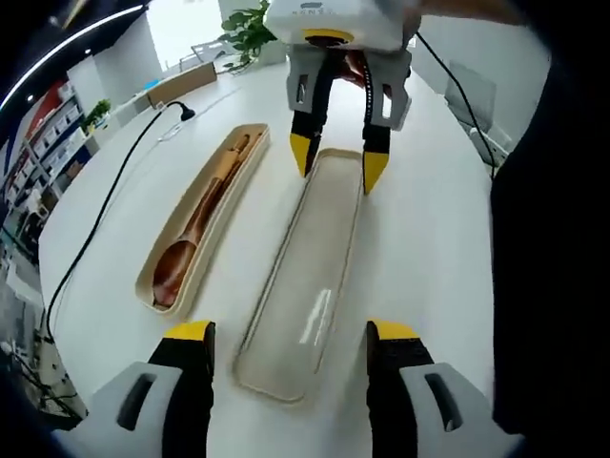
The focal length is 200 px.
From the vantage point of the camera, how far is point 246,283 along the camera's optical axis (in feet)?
0.464

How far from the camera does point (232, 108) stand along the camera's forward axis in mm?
350

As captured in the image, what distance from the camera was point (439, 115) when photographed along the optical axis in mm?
300

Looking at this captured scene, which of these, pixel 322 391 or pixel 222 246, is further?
pixel 222 246

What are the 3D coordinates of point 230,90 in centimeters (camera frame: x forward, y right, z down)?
(45.5, -19.8, -40.7)

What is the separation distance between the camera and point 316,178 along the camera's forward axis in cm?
19.6

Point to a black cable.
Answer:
(102, 211)

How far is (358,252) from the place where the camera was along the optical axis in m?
0.148

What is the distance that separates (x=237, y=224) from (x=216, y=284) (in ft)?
0.186

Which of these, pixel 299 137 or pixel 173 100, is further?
pixel 173 100

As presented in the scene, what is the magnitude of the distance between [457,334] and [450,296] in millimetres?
32

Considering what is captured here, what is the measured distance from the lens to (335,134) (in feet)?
0.809

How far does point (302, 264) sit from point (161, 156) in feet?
1.018

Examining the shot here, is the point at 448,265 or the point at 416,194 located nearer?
the point at 448,265

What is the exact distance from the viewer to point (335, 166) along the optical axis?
0.675ft

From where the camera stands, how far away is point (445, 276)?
128 mm

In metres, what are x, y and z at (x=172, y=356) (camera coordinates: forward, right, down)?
(0.058, -0.051, 0.051)

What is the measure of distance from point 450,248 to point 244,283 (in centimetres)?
17.5
